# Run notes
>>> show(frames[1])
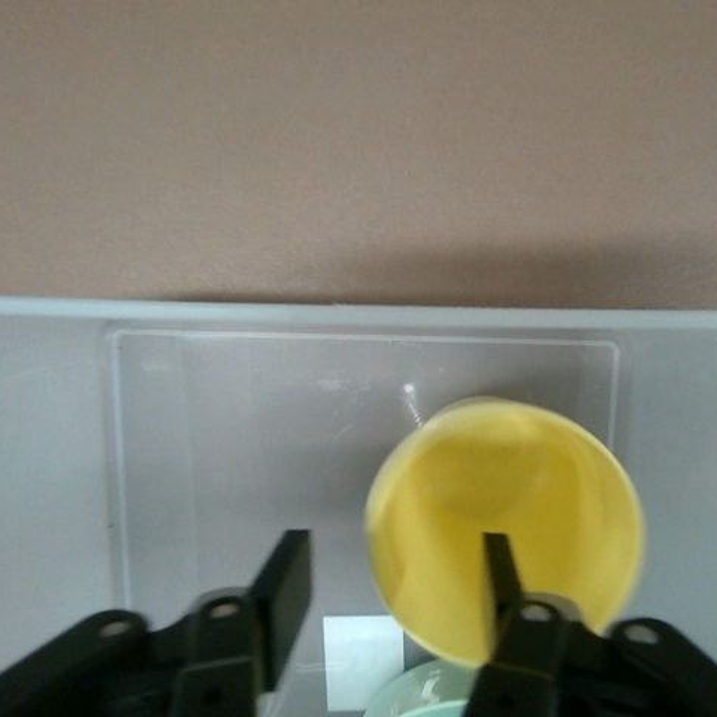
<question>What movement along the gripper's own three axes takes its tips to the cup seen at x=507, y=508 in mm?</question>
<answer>39 millimetres to the right, 1 millimetre up, 61 millimetres forward</answer>
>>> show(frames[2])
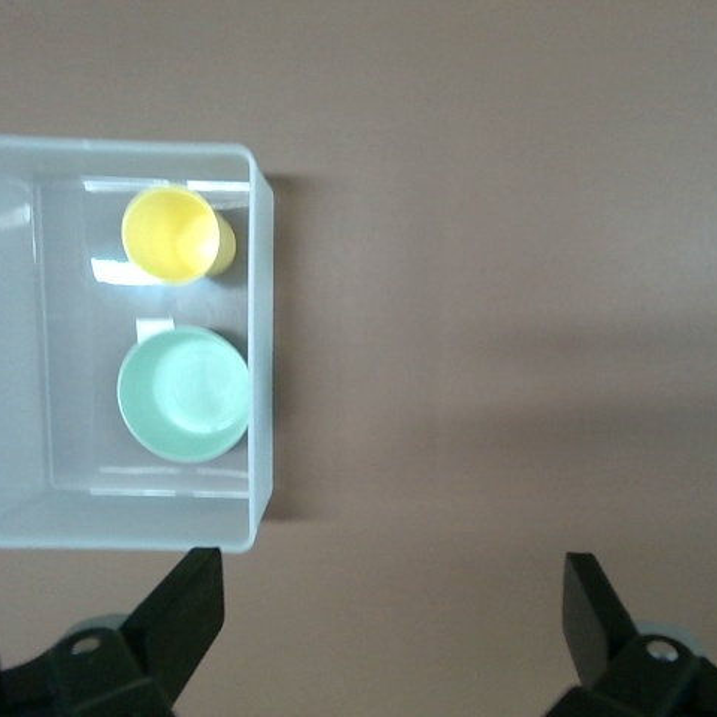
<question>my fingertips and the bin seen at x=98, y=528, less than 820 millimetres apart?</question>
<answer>yes</answer>
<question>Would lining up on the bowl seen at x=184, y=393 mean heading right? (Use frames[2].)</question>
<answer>no</answer>
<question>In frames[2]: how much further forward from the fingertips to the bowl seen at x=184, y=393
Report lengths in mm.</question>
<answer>388 millimetres</answer>
